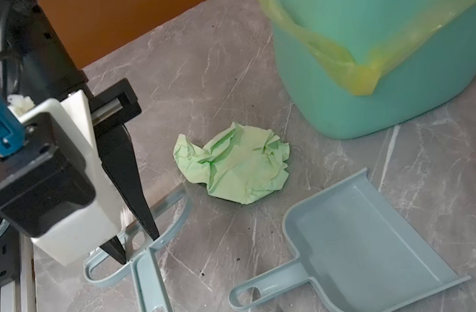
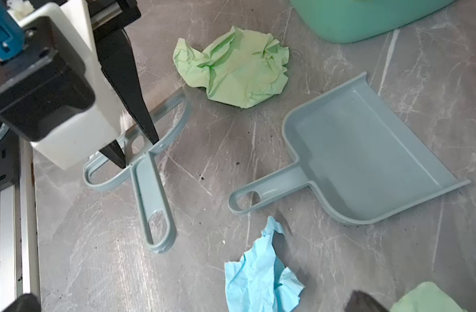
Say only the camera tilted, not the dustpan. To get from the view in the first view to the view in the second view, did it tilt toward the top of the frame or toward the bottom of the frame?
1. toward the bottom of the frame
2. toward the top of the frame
1. toward the bottom of the frame

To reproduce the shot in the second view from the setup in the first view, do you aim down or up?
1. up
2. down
2. down

